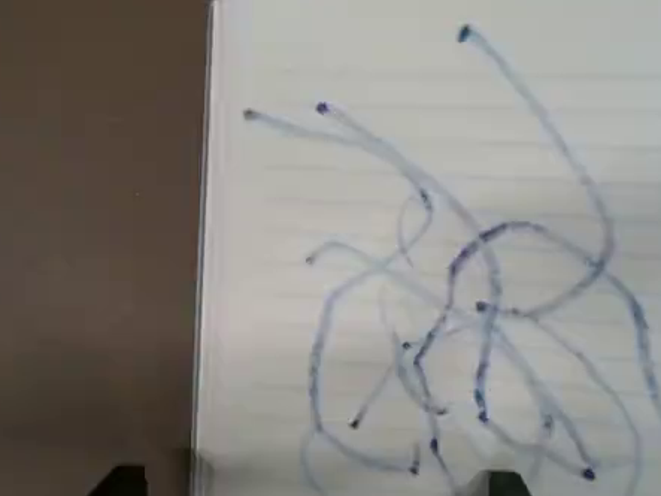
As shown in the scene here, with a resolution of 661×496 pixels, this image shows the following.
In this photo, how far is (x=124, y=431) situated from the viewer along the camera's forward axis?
0.159 meters

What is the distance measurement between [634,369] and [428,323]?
0.049m

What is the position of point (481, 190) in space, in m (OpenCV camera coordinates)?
(0.036, -0.014, 0.138)

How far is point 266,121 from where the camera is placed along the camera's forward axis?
15.0cm

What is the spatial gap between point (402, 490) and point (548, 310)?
58mm

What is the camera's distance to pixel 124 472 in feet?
0.435

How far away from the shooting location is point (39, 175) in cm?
16.5

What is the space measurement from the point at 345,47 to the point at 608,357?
0.098 metres

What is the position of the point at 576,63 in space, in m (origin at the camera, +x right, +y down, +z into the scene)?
(0.057, -0.043, 0.135)

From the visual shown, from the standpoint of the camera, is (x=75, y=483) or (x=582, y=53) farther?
(x=75, y=483)

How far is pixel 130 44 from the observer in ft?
0.527

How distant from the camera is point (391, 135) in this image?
0.143m

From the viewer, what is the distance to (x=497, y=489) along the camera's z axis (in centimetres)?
12.5

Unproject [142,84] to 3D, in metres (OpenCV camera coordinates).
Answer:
(-0.050, -0.043, 0.160)

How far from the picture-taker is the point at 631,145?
13.2 cm

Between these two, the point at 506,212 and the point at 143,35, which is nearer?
the point at 506,212

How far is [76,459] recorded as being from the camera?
0.161 meters

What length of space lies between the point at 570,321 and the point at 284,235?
0.239ft

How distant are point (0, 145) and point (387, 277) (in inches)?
4.52

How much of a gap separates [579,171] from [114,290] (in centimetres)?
12.4
